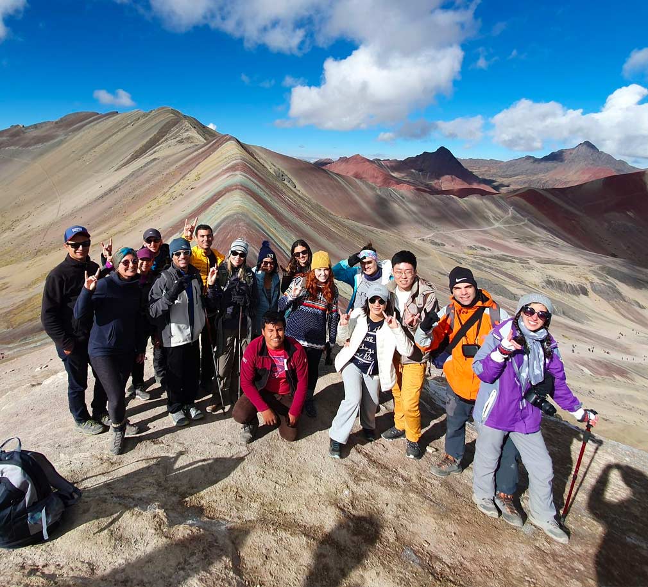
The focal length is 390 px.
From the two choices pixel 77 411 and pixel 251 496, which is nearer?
pixel 251 496

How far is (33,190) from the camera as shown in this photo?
33.2m

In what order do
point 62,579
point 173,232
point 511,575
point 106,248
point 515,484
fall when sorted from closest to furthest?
point 62,579, point 511,575, point 515,484, point 106,248, point 173,232

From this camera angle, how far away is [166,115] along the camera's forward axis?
134 feet

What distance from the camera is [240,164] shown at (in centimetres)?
1789

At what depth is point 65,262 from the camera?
3.61 metres

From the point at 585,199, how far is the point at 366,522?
6399 centimetres

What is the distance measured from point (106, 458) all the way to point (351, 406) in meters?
2.19

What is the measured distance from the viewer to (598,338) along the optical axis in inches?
700

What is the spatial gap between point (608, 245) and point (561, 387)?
5323 cm

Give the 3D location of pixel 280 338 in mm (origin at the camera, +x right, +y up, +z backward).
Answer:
(-401, -413, -3520)

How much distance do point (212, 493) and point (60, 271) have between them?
7.85 ft

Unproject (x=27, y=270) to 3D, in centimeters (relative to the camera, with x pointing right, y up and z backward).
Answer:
(-1172, 93, -1527)

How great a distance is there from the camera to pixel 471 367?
329 centimetres

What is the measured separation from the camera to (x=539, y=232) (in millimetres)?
41875

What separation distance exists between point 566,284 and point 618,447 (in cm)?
2401

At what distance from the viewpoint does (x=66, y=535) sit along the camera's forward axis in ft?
7.86

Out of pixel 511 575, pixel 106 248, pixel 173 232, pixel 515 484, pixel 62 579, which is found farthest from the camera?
pixel 173 232

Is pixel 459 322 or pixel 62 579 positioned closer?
pixel 62 579

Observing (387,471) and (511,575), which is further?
(387,471)

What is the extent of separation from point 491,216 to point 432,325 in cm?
4530

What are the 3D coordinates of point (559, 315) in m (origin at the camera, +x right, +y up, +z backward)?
(12.19, -1.14, -19.95)

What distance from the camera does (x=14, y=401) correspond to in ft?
17.6
